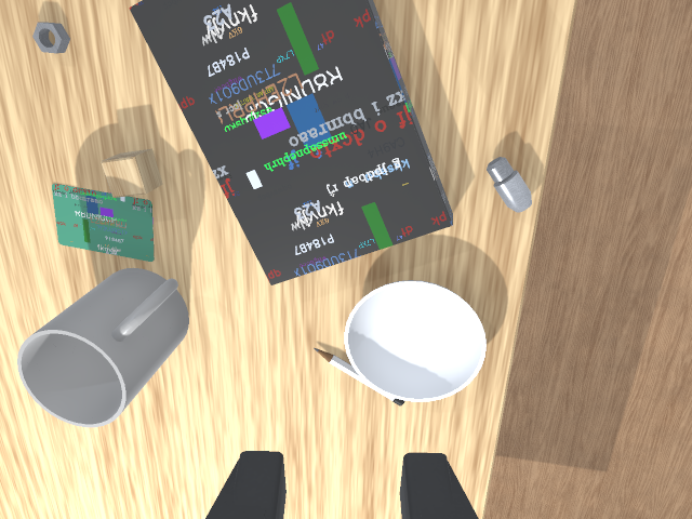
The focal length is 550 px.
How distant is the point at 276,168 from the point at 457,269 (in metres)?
0.152

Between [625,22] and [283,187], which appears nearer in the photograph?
[283,187]

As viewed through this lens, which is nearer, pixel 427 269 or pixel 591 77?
pixel 427 269

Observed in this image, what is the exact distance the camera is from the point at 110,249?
17.87 inches

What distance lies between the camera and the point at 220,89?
0.358m

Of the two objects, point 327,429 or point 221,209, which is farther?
point 327,429

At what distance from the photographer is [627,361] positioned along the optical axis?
1.075 metres

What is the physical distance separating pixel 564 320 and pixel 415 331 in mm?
738

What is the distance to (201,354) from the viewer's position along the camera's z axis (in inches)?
18.99

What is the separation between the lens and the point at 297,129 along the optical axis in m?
0.360

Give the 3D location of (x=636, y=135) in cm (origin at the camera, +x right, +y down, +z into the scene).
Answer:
(48.2, -20.6, 90.8)

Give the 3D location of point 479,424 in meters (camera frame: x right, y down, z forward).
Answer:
(0.112, 0.139, 0.459)

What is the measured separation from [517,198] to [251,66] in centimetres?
19.2

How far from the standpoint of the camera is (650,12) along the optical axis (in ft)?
2.738

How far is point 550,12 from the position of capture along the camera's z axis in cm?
32.9

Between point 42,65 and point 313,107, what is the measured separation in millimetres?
211

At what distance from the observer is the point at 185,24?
34.6 centimetres
